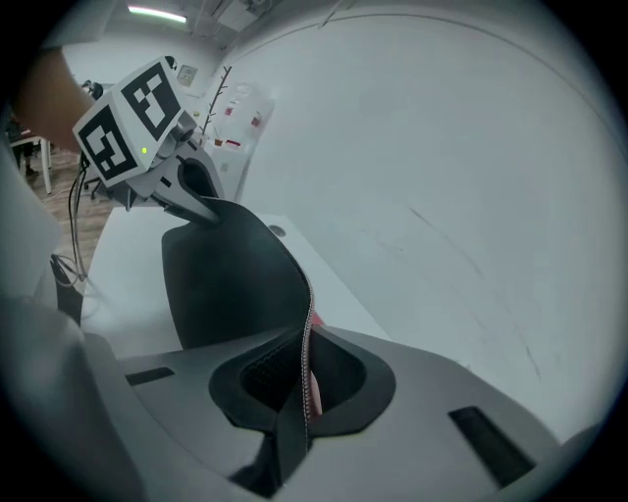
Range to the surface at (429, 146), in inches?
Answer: Estimated at 13.8 in.
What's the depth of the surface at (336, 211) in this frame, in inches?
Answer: Estimated at 23.4 in.
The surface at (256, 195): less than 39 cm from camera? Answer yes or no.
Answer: No
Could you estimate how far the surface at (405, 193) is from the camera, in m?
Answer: About 0.428 m.
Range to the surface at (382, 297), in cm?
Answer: Maybe 51.3 cm.
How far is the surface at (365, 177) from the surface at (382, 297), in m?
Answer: The distance is about 0.452 m.
